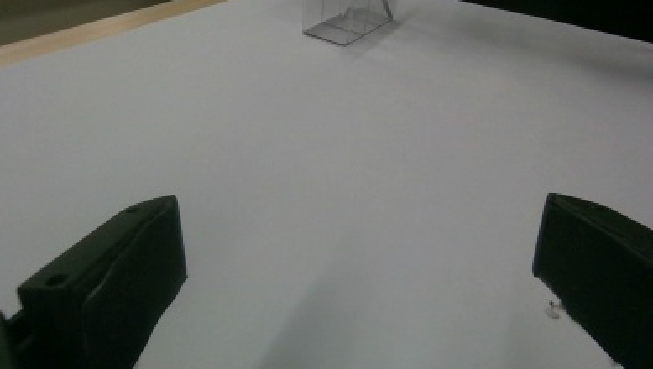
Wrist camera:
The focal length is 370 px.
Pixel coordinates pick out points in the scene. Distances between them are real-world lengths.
Prompt: Distance of the point at x=351, y=161 relative to the point at x=212, y=180? Roughly is fine.
Response: They're about 9 cm apart.

Prompt: Is the point at x=329, y=94 nearer to the camera than the point at x=212, y=180, or the other way round?
Response: It's the point at x=212, y=180.

Prompt: Compute the norm of the vector from the point at x=648, y=44 to the point at x=350, y=361. Roughly is fine.
Response: It's about 58 cm.

Prompt: what is distance of the point at x=350, y=361 to the camera
Roughly is fine.
Response: It's about 15 cm away.

Prompt: how far away is the point at x=351, y=161 from the camera in this shot
Roughly is fine.
Response: The depth is 25 cm.

Prompt: Give me the depth of the point at x=648, y=44. Roughly is fine.
Response: 48 cm, roughly.

